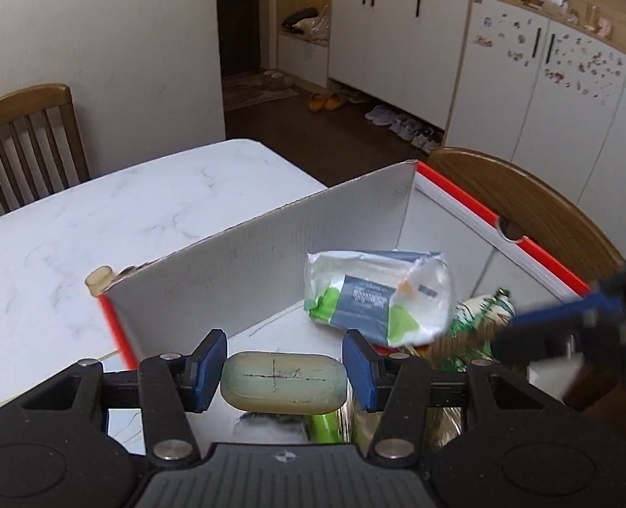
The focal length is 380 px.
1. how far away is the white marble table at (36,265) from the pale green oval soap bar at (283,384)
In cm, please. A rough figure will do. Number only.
38
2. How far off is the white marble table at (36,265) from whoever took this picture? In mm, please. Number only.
347
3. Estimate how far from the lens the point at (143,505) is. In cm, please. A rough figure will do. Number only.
4
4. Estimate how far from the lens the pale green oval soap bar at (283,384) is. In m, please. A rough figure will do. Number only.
0.12
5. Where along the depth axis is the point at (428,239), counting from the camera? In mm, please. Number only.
353
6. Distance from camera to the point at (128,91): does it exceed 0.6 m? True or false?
True.
